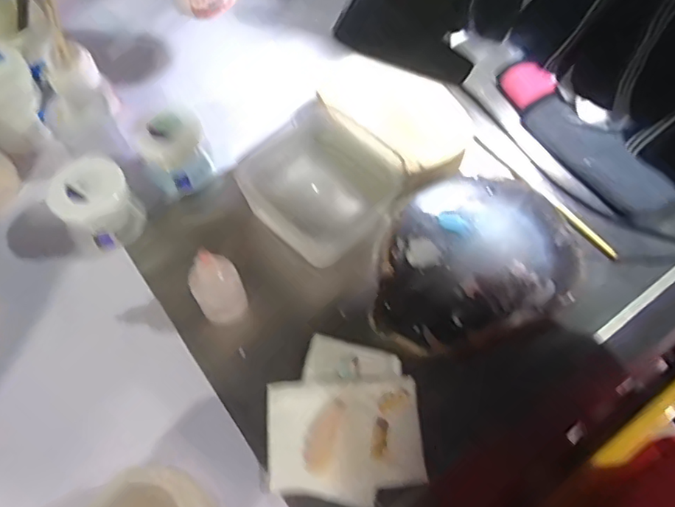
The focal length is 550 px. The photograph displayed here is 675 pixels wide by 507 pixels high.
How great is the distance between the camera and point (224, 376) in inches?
13.92

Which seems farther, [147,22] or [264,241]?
[147,22]

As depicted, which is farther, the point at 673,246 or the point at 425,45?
the point at 673,246

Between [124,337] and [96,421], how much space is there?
56 mm

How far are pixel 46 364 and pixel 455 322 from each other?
27.0 cm

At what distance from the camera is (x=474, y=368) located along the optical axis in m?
0.36

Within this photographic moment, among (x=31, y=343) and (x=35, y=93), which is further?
(x=35, y=93)

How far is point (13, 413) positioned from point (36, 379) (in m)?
0.02

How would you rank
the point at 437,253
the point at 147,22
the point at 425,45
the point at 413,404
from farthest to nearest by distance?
the point at 147,22
the point at 437,253
the point at 413,404
the point at 425,45

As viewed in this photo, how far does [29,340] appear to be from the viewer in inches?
14.46

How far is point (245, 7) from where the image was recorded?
0.52 m

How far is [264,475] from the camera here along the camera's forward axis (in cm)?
32.3

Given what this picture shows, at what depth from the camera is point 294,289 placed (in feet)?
1.29

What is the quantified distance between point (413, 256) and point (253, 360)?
129 mm

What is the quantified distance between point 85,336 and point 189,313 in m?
0.07

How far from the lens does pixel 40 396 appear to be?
350mm

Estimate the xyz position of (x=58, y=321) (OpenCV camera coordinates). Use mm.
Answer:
(-190, 46, 375)

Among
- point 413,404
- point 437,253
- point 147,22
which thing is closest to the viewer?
point 413,404

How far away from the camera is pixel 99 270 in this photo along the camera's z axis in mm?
390

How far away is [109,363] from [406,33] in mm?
275

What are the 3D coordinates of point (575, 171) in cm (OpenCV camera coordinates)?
(18.7, -6.4, 43.1)

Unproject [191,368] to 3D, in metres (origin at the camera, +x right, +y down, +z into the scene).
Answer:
(-0.095, 0.075, 0.357)

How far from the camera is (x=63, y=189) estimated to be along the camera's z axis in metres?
0.36
